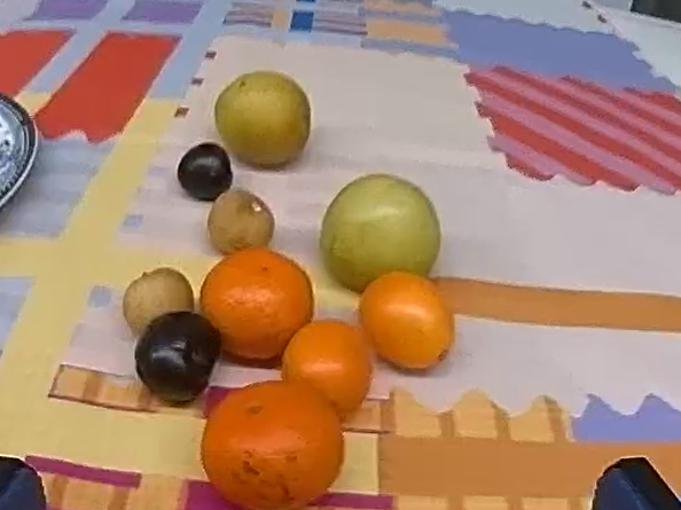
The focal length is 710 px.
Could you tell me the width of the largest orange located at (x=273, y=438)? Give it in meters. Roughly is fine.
Approximately 0.04 m.
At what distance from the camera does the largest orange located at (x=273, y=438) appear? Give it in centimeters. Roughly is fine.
Its depth is about 19 cm.
